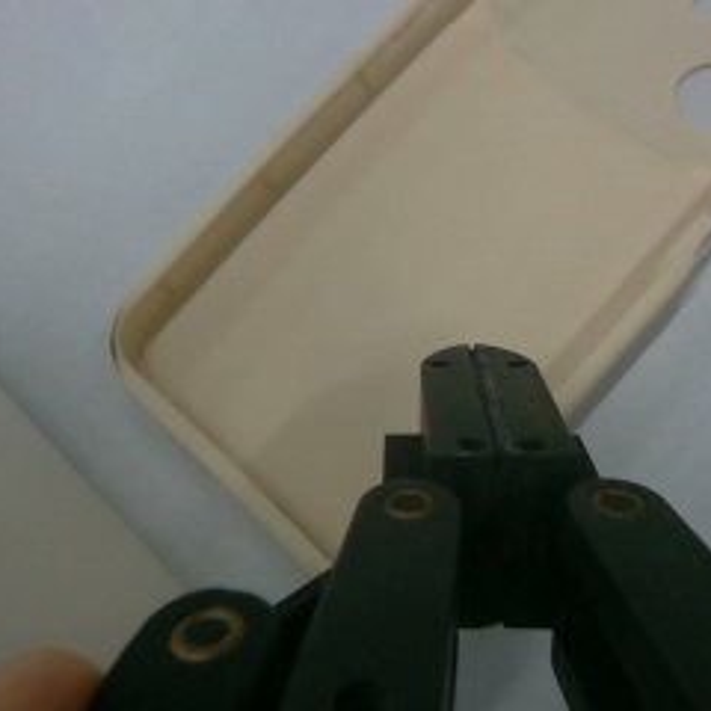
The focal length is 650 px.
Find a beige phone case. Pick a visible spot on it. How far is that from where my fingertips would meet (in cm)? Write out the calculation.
Where the fingertips would meet: pixel (474, 398), depth ~ 11.4 cm
Beige phone case: pixel (487, 202), depth ~ 14.0 cm
Ahead = object depth - fingertip depth = 14.0 - 11.4 = 2.6 cm
Right of the fingertips ~ 0.5 cm
Down from the fingertips ~ -4.1 cm
Total distance = sqrt(ahead**2 + right**2 + down**2) = sqrt(2.6**2 + 0.5**2 + (-4.1)**2) = 4.9 cm
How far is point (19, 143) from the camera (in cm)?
15.3
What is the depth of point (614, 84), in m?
0.144
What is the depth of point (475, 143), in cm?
14.3
